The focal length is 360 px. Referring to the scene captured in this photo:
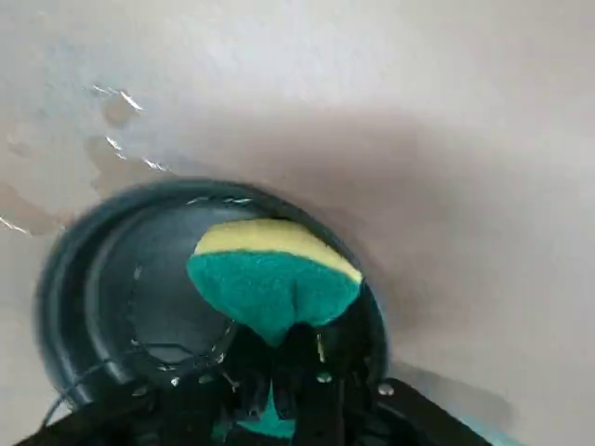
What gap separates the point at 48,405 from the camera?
223mm

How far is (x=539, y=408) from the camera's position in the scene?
186 mm

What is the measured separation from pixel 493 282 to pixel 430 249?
0.112 feet

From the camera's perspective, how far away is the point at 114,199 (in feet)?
0.480

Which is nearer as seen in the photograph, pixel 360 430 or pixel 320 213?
pixel 360 430

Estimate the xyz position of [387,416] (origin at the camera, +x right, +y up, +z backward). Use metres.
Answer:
(0.023, -0.049, -0.093)

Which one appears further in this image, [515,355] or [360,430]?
[515,355]

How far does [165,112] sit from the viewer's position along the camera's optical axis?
160 mm

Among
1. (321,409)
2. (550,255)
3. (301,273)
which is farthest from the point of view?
(550,255)

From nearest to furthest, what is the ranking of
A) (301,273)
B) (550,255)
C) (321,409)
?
(321,409) → (301,273) → (550,255)

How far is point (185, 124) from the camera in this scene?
0.161 metres

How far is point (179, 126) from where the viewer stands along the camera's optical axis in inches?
6.35

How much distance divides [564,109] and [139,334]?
226mm

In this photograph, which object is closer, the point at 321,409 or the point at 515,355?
the point at 321,409

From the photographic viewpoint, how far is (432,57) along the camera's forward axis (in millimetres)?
142

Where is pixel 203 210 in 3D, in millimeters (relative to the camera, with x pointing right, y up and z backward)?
(-45, 8, -168)

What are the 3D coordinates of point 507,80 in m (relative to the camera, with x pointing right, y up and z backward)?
(0.082, 0.058, -0.142)

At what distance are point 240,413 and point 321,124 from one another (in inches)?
4.50

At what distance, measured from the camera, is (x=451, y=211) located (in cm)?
16.0

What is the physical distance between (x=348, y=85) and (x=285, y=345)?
0.106m

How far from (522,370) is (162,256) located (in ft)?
0.626

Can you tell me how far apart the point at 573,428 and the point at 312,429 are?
0.185m

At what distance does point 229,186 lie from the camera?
14.2 centimetres
